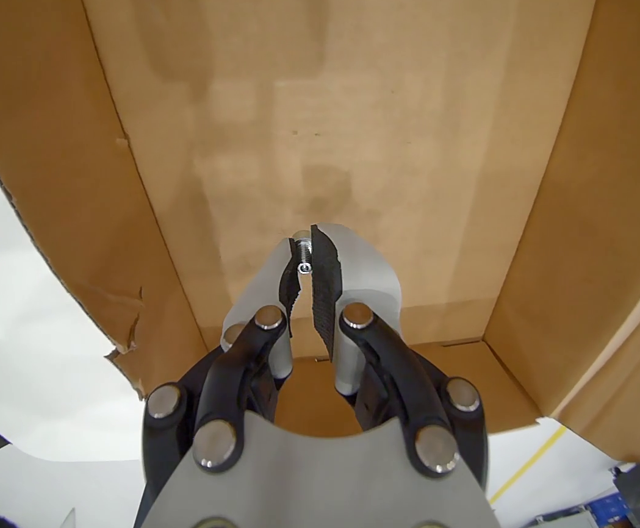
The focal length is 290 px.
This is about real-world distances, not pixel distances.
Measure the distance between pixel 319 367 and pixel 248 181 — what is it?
0.137 metres

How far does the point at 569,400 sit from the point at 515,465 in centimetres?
343.4

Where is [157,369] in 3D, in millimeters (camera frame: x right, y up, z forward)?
(-75, -48, 137)

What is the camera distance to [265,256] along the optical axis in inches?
6.40

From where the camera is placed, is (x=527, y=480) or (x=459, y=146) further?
(x=527, y=480)

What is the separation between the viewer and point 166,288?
0.493 feet

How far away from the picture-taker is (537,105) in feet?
0.408

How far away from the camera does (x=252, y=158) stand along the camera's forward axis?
0.131 m

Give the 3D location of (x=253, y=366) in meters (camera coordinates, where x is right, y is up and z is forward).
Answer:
(-0.018, -0.026, 0.078)

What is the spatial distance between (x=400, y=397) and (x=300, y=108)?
113mm

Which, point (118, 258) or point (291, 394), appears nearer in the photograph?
point (118, 258)

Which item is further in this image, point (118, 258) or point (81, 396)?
point (81, 396)

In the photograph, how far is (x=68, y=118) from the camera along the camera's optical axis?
0.090m

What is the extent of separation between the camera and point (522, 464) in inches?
102.23

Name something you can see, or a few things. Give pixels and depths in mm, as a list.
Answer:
- small screw (303,247): 127 mm

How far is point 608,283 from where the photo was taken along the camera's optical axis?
12.5cm

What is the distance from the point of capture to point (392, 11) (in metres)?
0.102

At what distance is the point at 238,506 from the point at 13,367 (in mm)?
269
